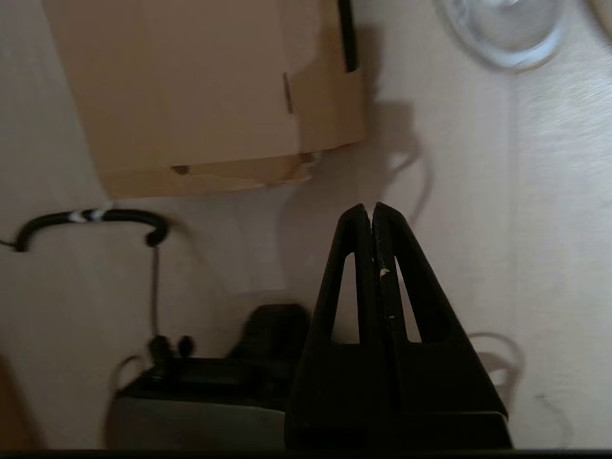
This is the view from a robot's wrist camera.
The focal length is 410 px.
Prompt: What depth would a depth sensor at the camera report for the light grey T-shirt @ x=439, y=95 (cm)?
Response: I can't see the light grey T-shirt here.

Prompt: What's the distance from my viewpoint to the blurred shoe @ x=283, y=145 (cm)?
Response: I can't see the blurred shoe here.

